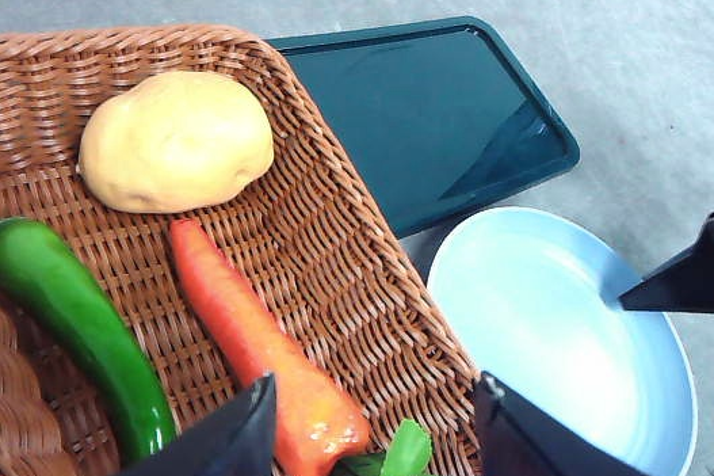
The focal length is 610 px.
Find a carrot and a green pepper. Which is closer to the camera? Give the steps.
Carrot: at (218, 282), depth ≈ 28.7 cm
Green pepper: at (31, 262), depth ≈ 25.3 cm
Depths: 25.3 < 28.7
Closer: green pepper
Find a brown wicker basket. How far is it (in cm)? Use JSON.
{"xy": [315, 244], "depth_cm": 32.8}
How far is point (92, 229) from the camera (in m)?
0.302
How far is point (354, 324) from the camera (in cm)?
31.8
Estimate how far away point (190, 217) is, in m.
0.323
